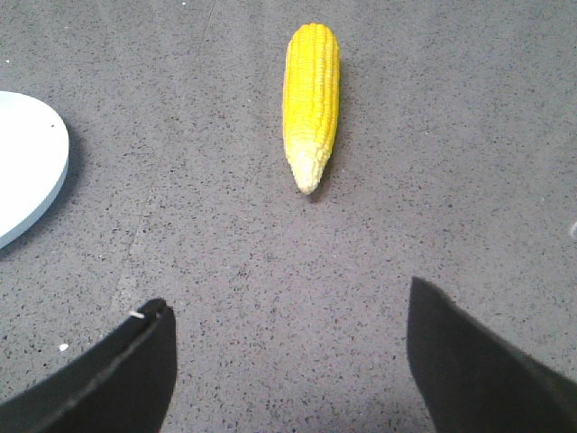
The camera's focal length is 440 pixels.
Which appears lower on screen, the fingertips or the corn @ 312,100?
the fingertips
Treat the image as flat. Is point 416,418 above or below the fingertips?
below
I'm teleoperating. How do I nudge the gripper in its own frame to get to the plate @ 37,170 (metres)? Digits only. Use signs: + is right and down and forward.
(-0.205, 0.029, 0.248)
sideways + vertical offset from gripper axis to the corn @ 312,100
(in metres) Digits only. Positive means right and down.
(0.016, -0.025)
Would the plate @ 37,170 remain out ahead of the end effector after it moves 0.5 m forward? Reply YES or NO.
NO
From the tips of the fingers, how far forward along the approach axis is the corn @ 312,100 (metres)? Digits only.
0.264
